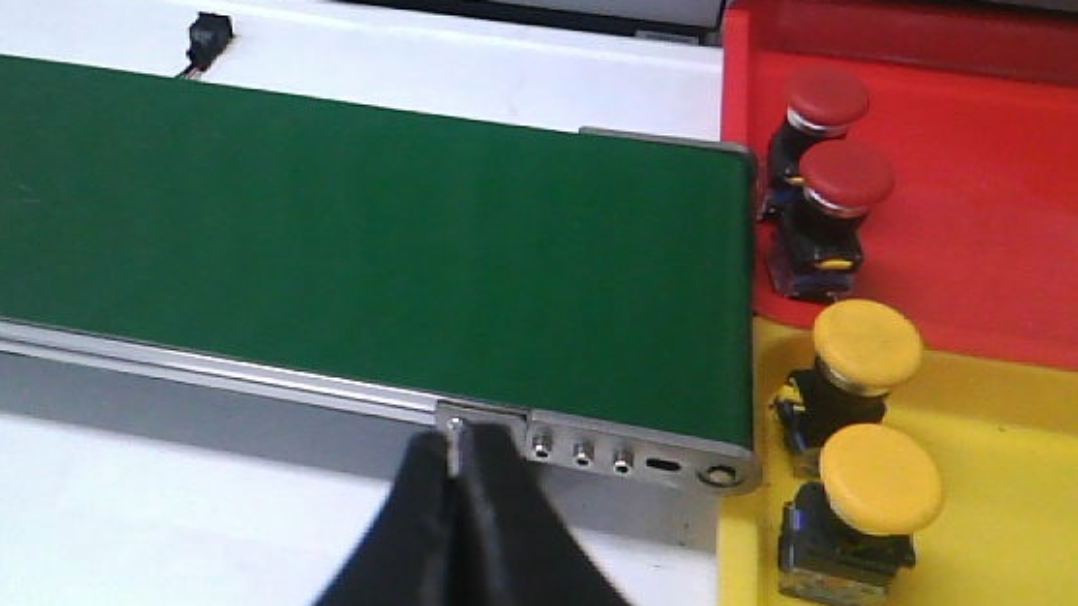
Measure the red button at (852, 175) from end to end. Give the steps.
Real size ≈ 3.6 cm
Edges: (802, 175), (893, 175)
Size in pixels = 893 − 802 = 91 px
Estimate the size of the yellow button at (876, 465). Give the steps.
Real size ≈ 3.6 cm
Edges: (862, 424), (899, 532)
Size in pixels = √((899 − 862)² + (532 − 424)²) = 114 px
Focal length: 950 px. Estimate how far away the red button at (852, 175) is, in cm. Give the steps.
Depth = focal length × real size ÷ size in pixels = 950 × 3.6 ÷ 91 = 37.6 cm
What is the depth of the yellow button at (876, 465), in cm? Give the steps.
Depth = focal length × real size ÷ size in pixels = 950 × 3.6 ÷ 114 = 30.0 cm
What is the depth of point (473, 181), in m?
0.413
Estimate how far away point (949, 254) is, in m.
0.472
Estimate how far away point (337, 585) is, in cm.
8.0
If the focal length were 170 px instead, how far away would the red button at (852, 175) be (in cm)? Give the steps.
Depth = focal length × real size ÷ size in pixels = 170 × 3.6 ÷ 91 = 6.7 cm
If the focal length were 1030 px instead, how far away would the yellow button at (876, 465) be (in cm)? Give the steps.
Depth = focal length × real size ÷ size in pixels = 1030 × 3.6 ÷ 114 = 32.5 cm
